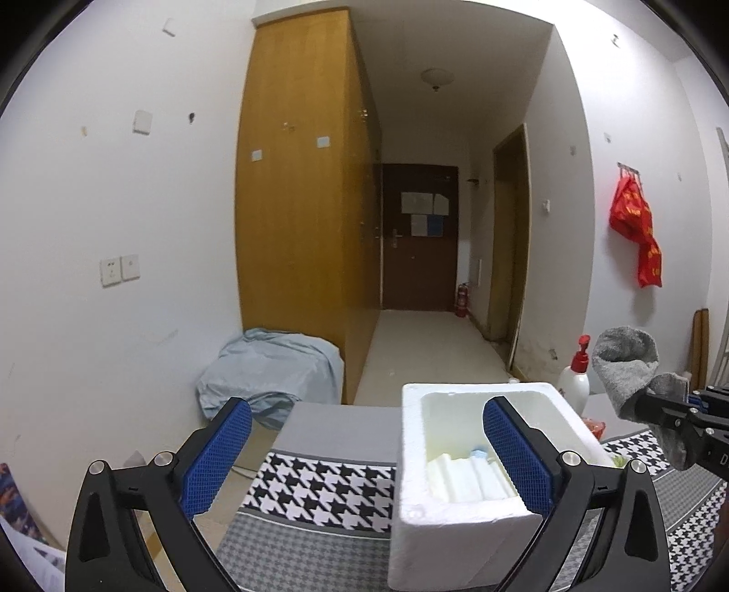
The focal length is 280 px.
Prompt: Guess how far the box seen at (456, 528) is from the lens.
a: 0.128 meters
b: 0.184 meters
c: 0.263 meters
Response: a: 0.128 meters

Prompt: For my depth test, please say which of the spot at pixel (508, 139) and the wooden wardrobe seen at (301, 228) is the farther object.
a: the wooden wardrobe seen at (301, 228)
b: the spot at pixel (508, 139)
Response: b: the spot at pixel (508, 139)

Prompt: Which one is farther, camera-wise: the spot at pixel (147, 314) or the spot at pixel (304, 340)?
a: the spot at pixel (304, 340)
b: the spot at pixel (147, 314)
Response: a: the spot at pixel (304, 340)

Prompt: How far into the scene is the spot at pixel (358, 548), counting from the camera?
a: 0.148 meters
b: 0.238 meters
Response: b: 0.238 meters

